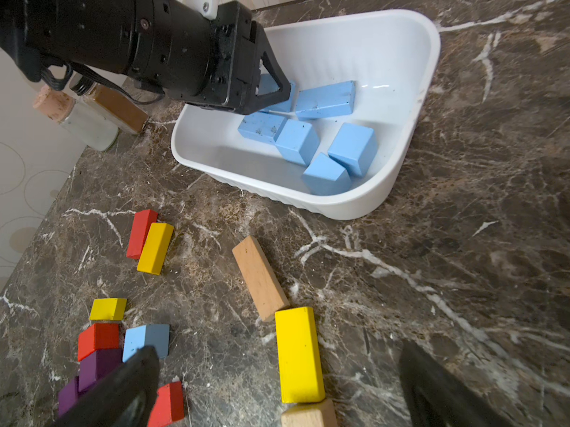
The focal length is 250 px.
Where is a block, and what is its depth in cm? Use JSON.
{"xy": [268, 296], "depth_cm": 21.6}
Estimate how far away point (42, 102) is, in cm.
40.1
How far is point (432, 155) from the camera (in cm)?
20.9
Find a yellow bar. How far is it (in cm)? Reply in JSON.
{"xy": [158, 239], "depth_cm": 30.7}
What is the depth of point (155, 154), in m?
0.405
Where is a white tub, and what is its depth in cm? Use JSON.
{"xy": [380, 49], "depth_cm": 22.2}
